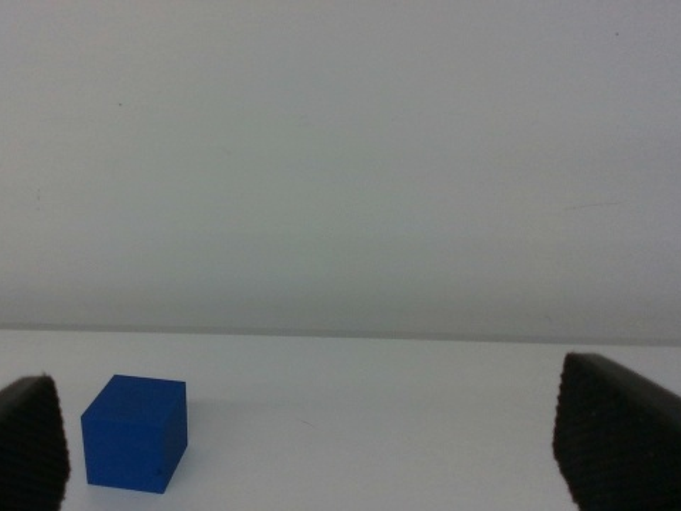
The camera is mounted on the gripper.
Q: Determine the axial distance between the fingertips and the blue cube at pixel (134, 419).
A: 23.9 centimeters
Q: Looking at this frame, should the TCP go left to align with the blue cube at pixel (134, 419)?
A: Yes
